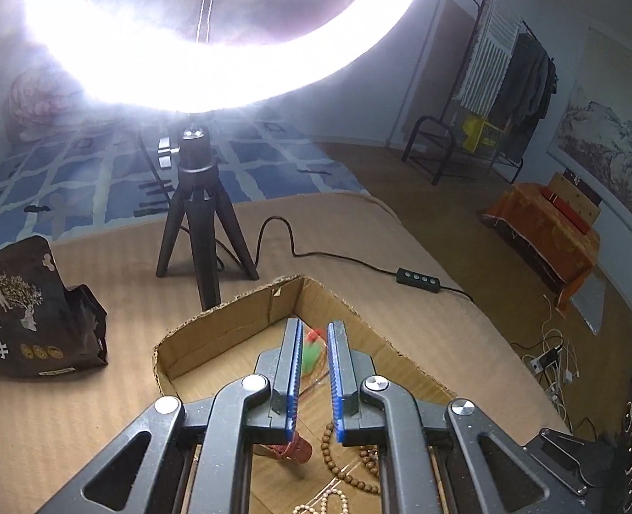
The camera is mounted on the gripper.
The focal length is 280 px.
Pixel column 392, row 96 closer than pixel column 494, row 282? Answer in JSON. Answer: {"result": false}
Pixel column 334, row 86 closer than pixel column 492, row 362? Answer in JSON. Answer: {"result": false}
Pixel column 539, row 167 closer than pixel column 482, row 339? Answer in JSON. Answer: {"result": false}
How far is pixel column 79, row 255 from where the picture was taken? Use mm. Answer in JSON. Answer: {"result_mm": 275}
